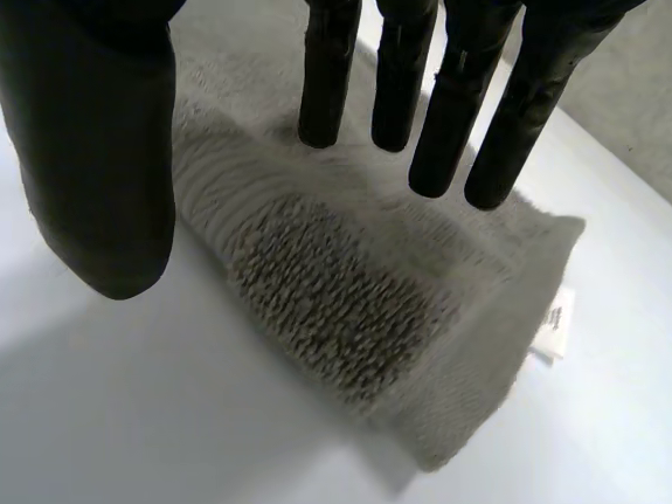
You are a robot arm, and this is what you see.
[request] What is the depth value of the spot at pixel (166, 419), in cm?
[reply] 20.1 cm
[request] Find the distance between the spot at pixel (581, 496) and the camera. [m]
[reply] 0.262 m
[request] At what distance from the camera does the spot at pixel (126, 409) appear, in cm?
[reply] 19.7 cm
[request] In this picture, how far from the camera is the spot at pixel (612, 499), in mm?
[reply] 270 mm
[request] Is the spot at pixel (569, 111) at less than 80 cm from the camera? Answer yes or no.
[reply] yes
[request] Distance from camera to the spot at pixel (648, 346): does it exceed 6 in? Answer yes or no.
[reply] yes
